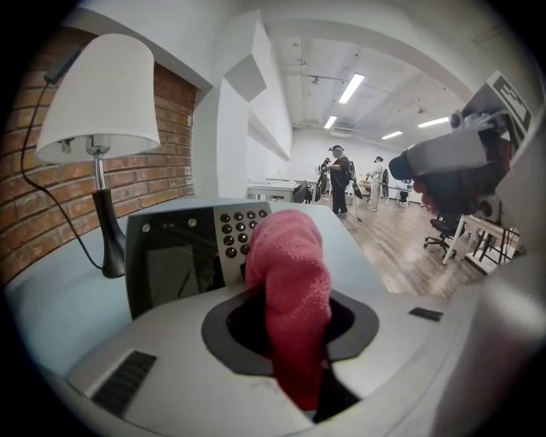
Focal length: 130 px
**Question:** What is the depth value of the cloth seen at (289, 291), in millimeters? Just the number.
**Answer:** 64

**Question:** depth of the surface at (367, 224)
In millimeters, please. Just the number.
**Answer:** 2403

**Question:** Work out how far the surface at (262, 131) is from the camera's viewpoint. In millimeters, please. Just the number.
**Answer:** 1533

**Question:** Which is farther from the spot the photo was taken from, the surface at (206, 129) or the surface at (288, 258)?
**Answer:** surface at (206, 129)

